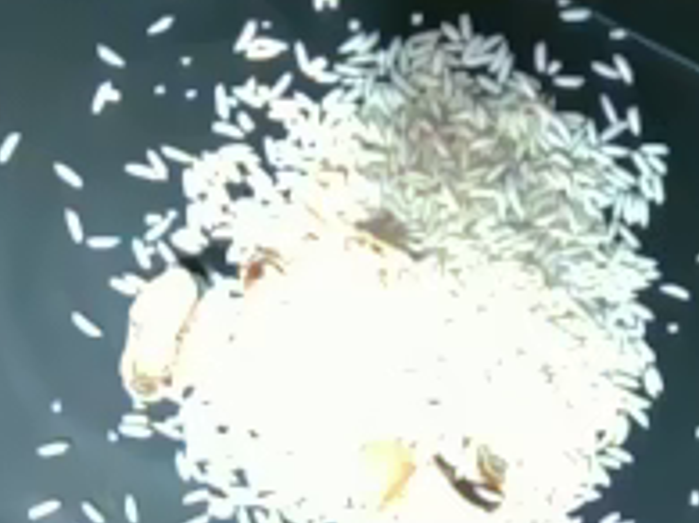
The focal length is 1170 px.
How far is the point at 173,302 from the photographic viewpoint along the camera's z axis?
0.799 ft

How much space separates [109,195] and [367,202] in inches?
2.08

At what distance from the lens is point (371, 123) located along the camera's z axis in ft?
0.796

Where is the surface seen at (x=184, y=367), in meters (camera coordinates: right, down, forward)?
(-0.034, 0.022, 0.246)

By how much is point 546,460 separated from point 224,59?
0.108 m

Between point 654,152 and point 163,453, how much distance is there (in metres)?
0.122

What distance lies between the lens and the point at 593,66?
0.799 ft

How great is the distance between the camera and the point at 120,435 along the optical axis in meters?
0.248

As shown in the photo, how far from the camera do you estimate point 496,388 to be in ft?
0.803

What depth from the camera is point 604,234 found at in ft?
0.801

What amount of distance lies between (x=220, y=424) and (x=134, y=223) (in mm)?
45

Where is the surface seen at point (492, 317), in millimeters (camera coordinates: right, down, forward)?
(31, 12, 244)

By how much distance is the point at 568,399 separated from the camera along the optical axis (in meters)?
0.246

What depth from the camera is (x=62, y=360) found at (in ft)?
0.811

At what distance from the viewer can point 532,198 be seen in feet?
0.797

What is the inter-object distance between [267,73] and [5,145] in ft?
0.181

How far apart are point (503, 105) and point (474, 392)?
60 mm

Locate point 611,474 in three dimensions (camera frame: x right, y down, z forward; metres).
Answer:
(0.057, 0.047, 0.249)
